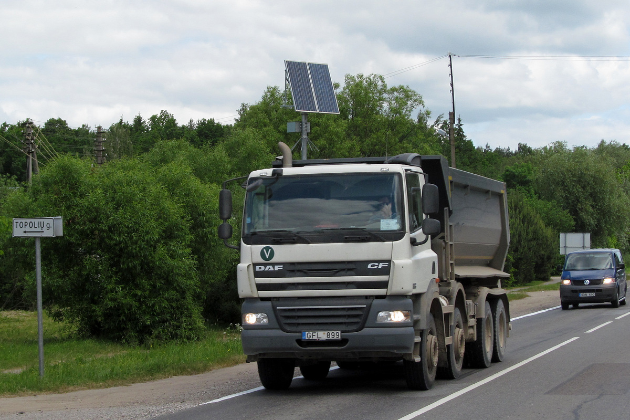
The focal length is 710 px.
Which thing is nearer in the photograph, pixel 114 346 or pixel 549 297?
pixel 114 346

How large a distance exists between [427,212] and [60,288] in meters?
11.8

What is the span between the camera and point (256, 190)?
9.26m

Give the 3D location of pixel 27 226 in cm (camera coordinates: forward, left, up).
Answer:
(1134, 457, -26)

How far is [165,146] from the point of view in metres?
33.3

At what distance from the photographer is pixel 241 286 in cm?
905

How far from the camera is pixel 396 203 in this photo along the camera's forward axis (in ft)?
29.2

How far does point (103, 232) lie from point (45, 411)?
8647 millimetres

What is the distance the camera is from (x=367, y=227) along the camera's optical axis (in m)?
8.80

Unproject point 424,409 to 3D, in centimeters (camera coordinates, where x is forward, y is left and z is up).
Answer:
(817, -126, -228)

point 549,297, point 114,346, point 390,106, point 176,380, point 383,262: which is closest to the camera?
point 383,262

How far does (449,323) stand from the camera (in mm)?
10453

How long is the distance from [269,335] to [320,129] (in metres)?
41.8

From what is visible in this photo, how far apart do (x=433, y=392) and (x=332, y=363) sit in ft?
13.0

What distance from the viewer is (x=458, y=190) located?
11.8 meters

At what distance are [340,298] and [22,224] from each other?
5648 mm

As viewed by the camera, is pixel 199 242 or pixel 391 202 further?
pixel 199 242

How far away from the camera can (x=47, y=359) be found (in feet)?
49.4

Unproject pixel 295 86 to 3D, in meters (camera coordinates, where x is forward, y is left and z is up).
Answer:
(29.59, 0.79, 5.12)

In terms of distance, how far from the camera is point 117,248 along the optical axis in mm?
17250

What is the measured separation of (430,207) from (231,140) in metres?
29.9

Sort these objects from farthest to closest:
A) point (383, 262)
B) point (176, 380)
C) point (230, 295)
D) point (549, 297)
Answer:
1. point (549, 297)
2. point (230, 295)
3. point (176, 380)
4. point (383, 262)

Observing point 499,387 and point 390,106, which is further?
point 390,106
